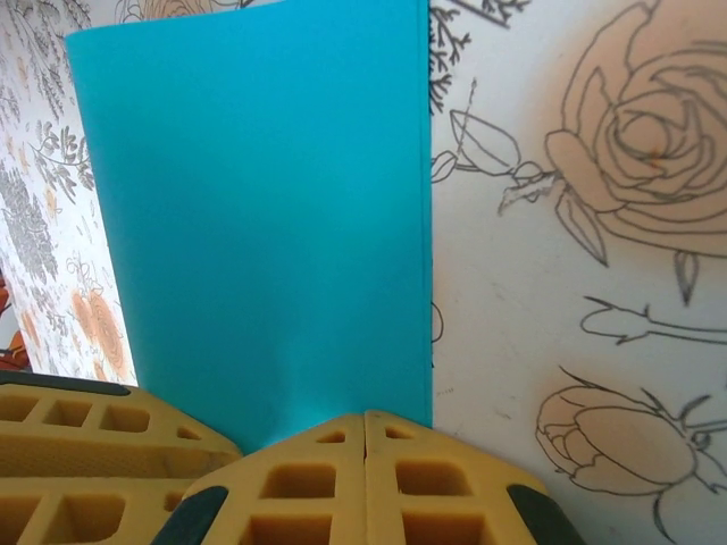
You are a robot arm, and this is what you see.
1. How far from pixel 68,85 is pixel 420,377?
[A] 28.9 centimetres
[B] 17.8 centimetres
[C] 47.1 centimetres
[B] 17.8 centimetres
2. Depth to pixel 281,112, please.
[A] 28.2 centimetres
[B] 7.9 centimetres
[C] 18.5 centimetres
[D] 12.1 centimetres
[B] 7.9 centimetres
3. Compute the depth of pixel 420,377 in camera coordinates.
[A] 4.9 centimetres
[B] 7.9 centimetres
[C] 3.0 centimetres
[B] 7.9 centimetres
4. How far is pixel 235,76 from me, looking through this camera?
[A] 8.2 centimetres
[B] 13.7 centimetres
[A] 8.2 centimetres
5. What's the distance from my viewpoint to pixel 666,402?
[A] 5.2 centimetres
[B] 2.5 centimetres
[A] 5.2 centimetres
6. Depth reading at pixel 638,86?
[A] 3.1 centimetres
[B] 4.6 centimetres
[B] 4.6 centimetres
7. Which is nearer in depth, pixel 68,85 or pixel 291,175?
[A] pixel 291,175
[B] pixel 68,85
[A] pixel 291,175
